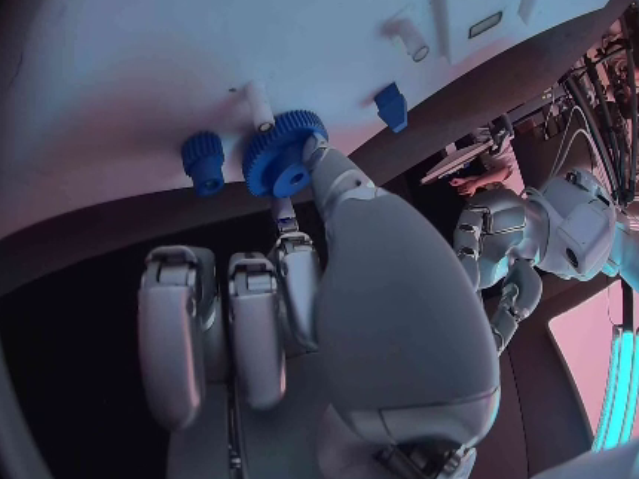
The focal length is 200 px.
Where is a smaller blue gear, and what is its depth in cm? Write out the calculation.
Location: (202, 158)
Opposite edges: (197, 134), (212, 193)
Size in pixels = sqrt((212 - 197)^2 + (193 - 134)^2) = 61 px
True size: about 2.5 cm
Depth = focal length * true size / size in pixels = 200 * 2.5 / 61 = 8.2 cm
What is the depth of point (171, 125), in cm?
6.4
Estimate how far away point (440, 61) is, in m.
0.110
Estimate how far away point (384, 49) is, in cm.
8.7
